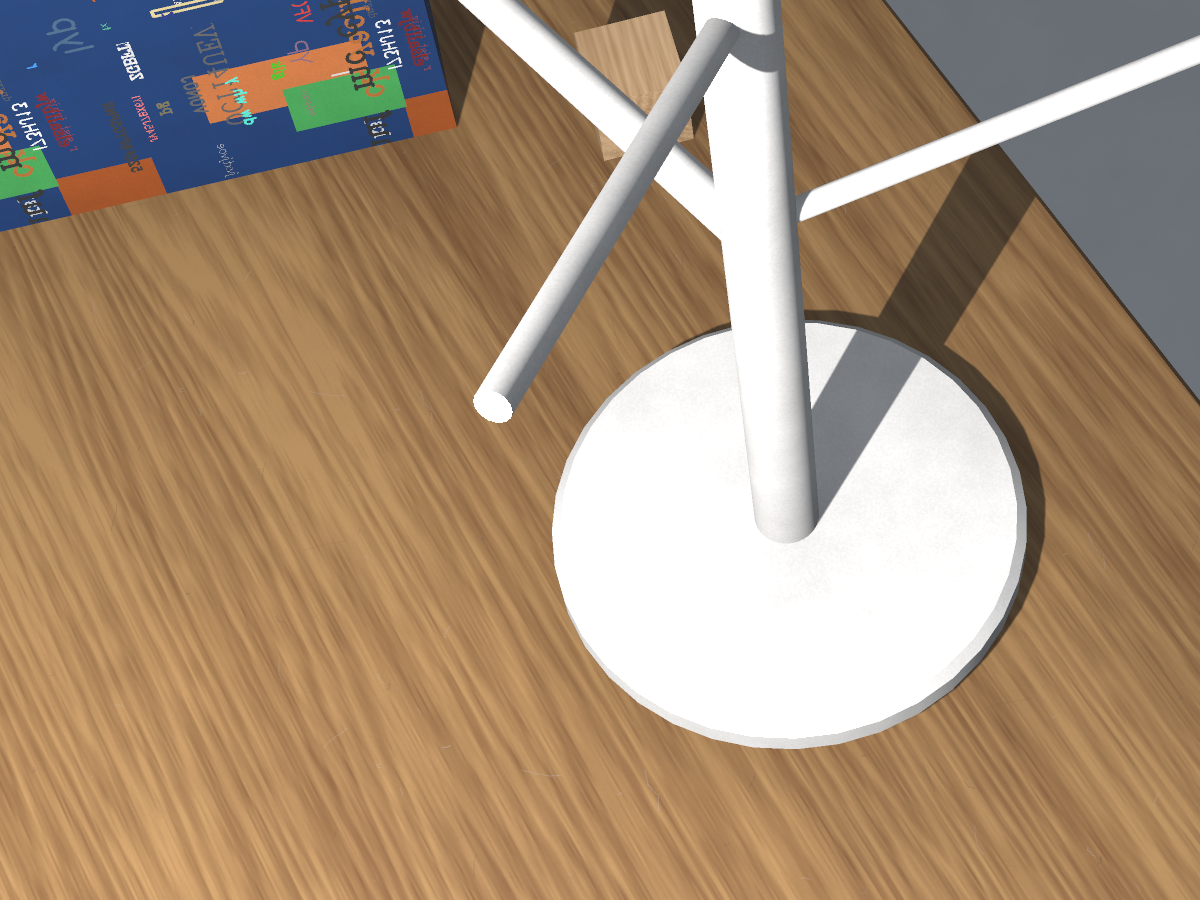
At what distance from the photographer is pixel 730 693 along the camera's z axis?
76.9cm

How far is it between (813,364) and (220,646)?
0.679 feet

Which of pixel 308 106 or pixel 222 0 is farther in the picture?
pixel 308 106

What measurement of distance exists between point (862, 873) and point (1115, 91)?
247 millimetres

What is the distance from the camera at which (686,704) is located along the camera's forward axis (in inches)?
30.26

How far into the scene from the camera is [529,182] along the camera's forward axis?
0.887m

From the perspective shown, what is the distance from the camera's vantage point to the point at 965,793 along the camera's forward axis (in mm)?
760

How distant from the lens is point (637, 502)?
80.4cm

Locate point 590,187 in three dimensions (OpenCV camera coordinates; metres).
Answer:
(-0.003, -0.090, 0.883)

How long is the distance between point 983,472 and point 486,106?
0.754ft

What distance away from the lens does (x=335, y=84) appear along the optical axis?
2.849 feet

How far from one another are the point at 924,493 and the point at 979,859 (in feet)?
0.378

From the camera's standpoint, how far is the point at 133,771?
793 mm

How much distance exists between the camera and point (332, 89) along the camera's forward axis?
2.856ft

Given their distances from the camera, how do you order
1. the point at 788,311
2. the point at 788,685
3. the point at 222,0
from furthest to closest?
the point at 222,0, the point at 788,685, the point at 788,311

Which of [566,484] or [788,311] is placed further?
[566,484]

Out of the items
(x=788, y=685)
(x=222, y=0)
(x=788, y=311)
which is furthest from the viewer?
(x=222, y=0)

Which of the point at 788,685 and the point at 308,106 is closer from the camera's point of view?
the point at 788,685

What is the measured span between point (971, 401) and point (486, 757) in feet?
0.614

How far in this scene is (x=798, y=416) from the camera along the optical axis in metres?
0.730

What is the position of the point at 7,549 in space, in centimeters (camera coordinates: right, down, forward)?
(-19.2, 3.2, 83.7)

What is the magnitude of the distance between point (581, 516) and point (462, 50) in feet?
0.668

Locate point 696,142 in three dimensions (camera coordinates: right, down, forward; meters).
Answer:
(0.033, -0.105, 0.887)
